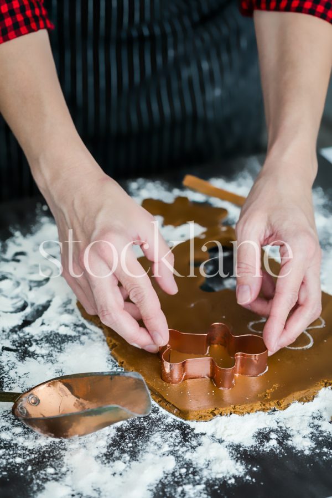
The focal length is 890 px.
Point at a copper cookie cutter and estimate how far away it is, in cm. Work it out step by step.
Position in the image: (207, 365)
Edges: (160, 357), (266, 354)
Apparent size = sqrt((266 - 160)**2 + (357 - 354)**2) = 106 px
Actual size ~ 9.0 cm
Depth = focal length * actual size / apparent size = 890 * 9.0 / 106 = 75.6 cm
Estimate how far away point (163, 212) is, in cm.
95.9
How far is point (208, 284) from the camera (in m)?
0.864
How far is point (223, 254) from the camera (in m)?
0.910
